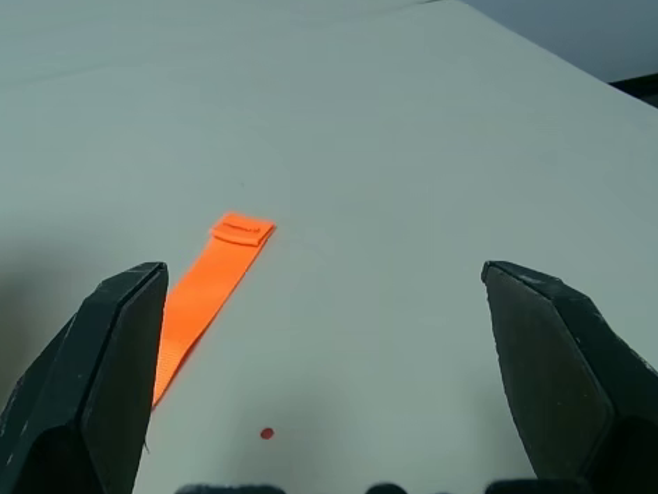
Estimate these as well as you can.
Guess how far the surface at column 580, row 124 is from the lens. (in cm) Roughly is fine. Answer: 31 centimeters
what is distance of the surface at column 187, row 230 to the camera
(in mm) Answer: 265 millimeters
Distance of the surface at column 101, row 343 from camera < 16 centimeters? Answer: Yes
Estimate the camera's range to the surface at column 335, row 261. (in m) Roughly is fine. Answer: 0.24 meters
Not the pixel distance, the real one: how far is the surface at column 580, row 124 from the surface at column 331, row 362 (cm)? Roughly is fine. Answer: 21 centimeters
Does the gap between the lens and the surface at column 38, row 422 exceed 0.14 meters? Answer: No
